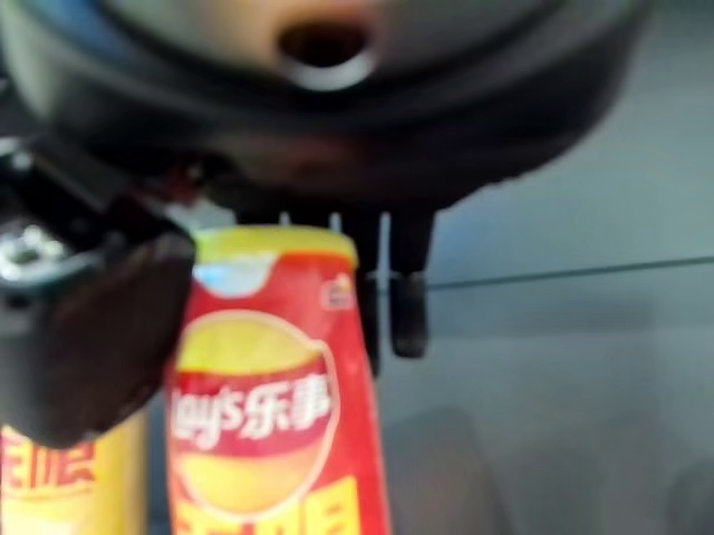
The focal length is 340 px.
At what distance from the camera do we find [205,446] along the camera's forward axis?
8.3 cm

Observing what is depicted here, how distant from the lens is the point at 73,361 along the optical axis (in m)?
0.075

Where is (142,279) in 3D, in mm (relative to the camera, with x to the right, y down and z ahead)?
(-46, 0, 73)

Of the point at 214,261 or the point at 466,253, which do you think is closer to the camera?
the point at 214,261

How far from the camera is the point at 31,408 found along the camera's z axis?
76 millimetres

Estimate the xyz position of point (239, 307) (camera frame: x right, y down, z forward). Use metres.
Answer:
(-0.029, 0.007, 0.085)

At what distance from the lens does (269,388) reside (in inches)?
3.36

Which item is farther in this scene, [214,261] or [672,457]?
[672,457]

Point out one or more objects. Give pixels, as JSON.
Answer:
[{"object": "red crisp can", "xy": [273, 390]}]

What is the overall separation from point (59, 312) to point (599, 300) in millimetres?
270

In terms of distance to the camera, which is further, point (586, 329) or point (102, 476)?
point (586, 329)

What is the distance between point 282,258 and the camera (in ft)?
0.285

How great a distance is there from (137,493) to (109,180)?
0.186 m

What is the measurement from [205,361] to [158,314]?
0.052 feet

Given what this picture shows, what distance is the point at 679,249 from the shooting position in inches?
8.22

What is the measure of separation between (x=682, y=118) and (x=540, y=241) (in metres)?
0.114

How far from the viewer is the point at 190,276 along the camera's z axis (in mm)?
83

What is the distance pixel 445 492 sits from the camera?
0.247m
